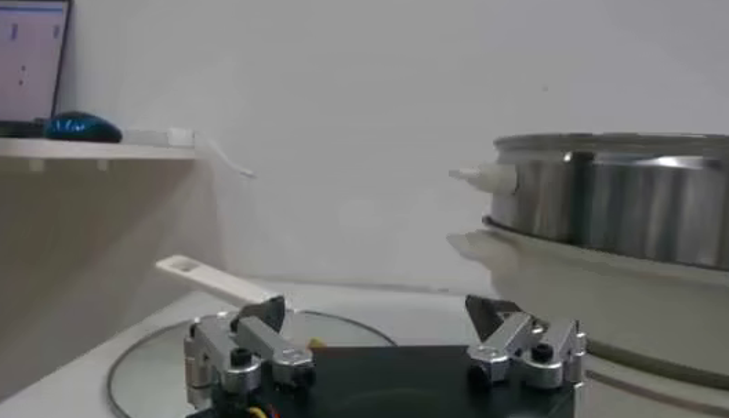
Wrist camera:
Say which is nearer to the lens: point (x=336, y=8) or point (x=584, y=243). point (x=584, y=243)
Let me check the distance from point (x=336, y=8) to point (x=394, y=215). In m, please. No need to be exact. 0.34 meters
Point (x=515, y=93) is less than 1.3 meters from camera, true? yes
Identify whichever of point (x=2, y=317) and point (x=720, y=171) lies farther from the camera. point (x=2, y=317)
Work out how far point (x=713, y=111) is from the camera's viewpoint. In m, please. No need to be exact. 0.67 meters
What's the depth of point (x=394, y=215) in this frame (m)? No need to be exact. 0.73 meters
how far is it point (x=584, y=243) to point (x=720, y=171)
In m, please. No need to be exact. 0.08 meters
